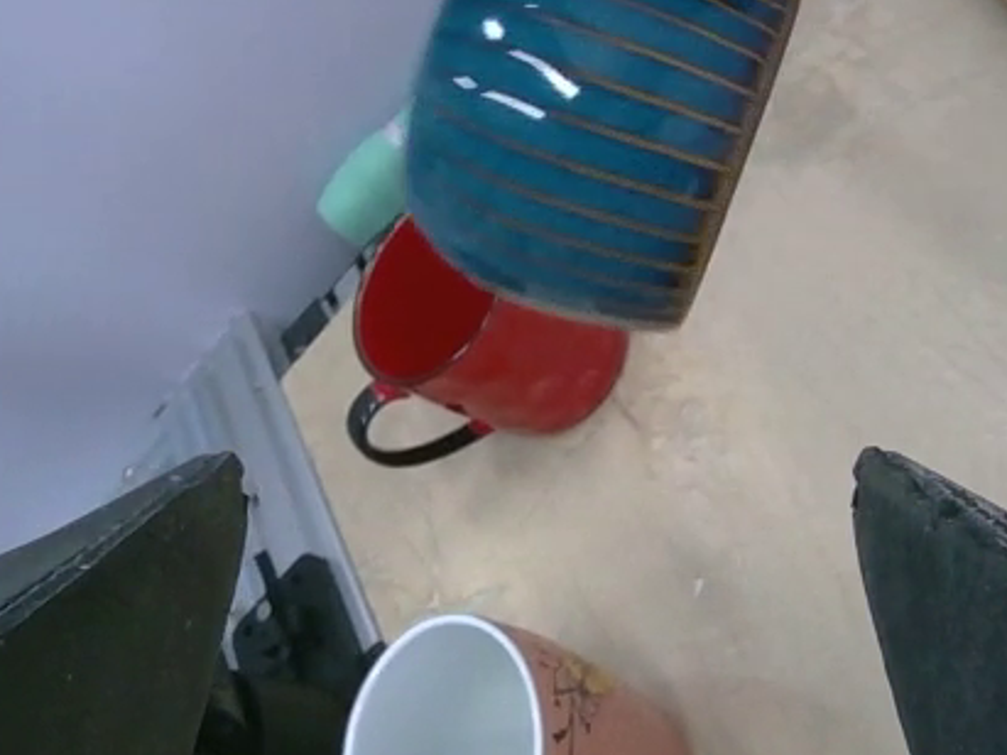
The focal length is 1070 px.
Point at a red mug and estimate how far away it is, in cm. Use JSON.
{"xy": [520, 366], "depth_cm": 42.0}
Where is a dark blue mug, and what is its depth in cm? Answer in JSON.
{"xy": [613, 23], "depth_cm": 17.9}
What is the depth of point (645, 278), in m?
0.195
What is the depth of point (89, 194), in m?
0.577
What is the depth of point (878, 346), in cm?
38.9
